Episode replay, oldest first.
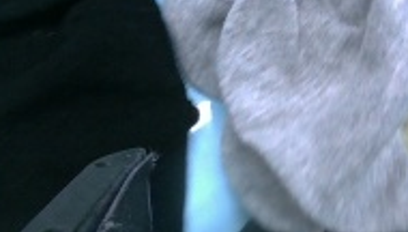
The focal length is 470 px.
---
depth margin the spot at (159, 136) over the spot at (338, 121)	28 millimetres
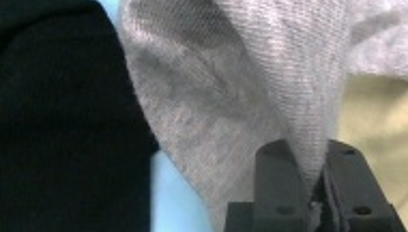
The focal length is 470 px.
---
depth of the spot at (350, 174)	90 millimetres
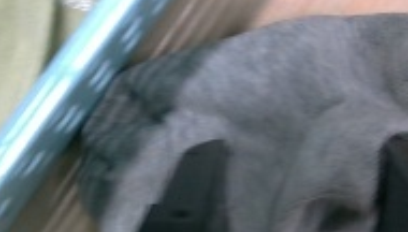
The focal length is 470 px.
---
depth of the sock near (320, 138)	118 millimetres
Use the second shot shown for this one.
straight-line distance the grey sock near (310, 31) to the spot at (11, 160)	104 millimetres
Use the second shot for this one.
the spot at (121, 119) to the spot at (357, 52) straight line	79 millimetres
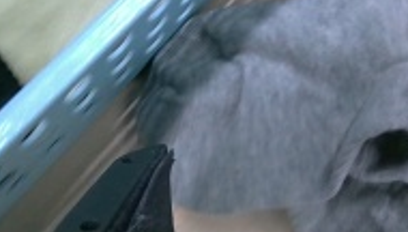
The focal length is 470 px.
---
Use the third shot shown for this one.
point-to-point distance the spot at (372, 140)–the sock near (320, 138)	18 millimetres
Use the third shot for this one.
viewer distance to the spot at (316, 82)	136 millimetres
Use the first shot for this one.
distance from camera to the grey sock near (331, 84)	143 millimetres
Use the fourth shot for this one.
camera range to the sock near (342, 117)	149 millimetres
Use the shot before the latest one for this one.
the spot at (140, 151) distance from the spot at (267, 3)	77 millimetres
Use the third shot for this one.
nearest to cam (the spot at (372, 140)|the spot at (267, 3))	the spot at (372, 140)
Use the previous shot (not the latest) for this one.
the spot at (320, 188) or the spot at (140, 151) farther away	the spot at (140, 151)
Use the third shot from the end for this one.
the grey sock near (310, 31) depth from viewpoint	92 millimetres
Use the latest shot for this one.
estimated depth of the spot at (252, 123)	152 millimetres
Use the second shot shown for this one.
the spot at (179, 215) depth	164 millimetres
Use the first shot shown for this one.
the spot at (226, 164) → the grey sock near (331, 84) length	48 millimetres
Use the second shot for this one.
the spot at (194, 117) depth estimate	128 millimetres
